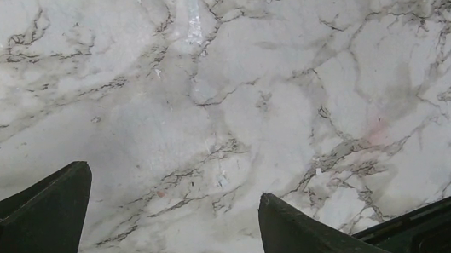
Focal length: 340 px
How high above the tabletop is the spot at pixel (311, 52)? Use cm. 0.0
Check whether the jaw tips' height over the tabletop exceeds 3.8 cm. yes
